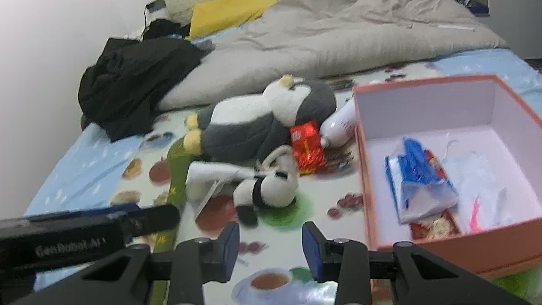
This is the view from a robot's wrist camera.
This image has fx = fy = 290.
Prompt: If a gripper is opened to exactly fit the plush penguin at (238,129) and then used on the shiny red packet at (309,153), would the opening be too narrow or too wide? Return JSON.
Response: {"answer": "too wide"}

Prompt: Would a photo of the plush penguin taken from the same distance as one of the shiny red packet at (309,153) show it smaller? Return JSON.
Response: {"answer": "no"}

